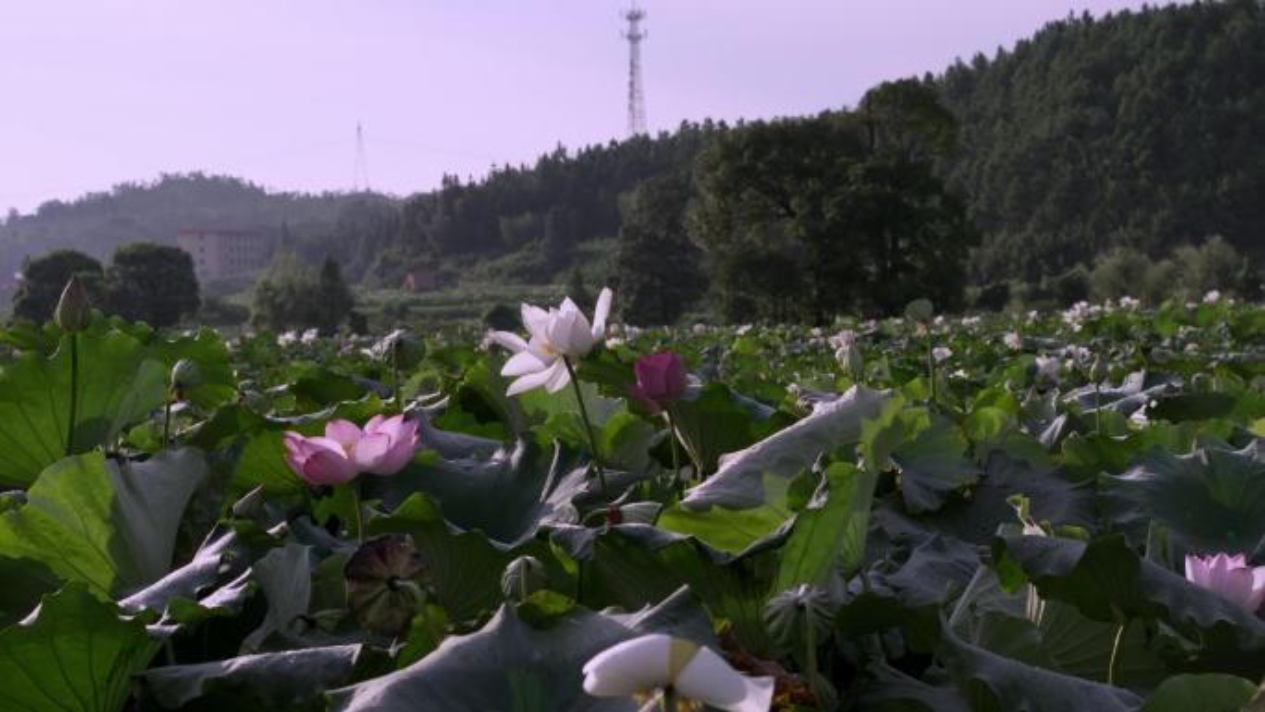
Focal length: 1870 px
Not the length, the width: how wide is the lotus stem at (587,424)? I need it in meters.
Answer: 0.01 m.
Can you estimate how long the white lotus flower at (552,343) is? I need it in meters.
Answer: 0.22 m.
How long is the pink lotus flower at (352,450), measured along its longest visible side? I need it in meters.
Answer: 0.19 m.
